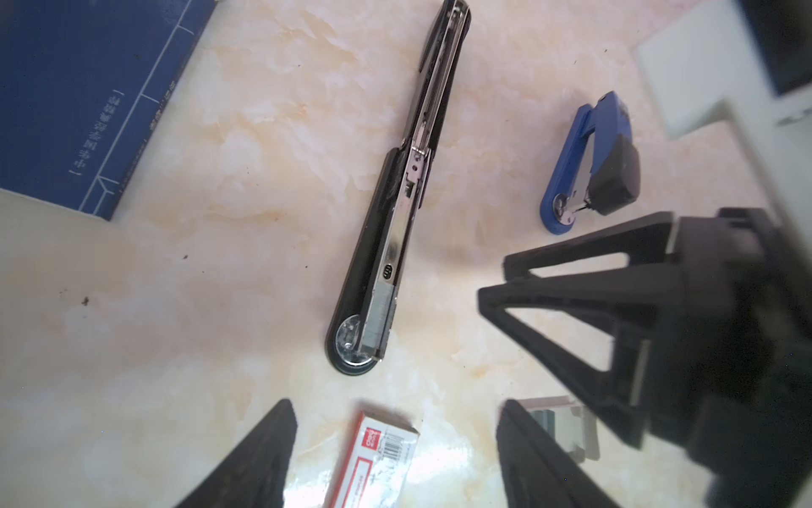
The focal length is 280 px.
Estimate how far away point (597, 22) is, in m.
0.36
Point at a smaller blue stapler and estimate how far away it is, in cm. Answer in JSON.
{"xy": [599, 186], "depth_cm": 22.4}
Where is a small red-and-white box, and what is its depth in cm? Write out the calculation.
Location: (379, 459)
Endpoints: (346, 460), (405, 479)
Apparent size = sqrt((405 - 346)^2 + (479 - 460)^2) = 62 px
Actual size ≈ 3.8 cm
Distance = focal length * actual size / apparent size = 280 * 3.8 / 62 = 17.2 cm
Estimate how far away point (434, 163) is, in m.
0.23
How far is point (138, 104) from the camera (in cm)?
15.8
